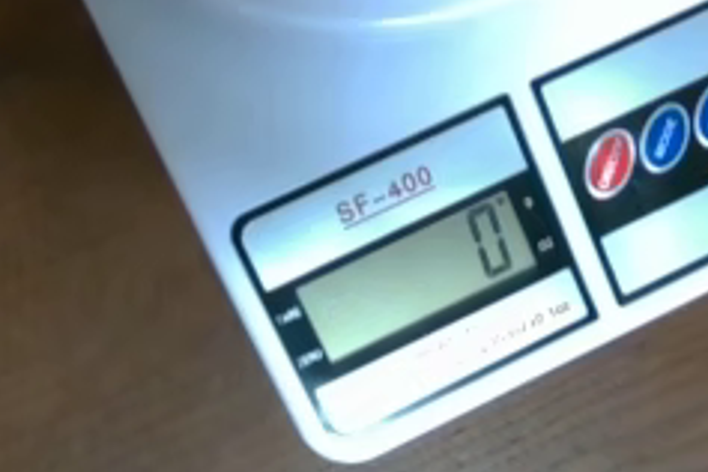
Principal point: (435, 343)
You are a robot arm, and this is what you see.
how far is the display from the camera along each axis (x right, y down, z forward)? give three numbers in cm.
(0.6, -2.0, 21.8)
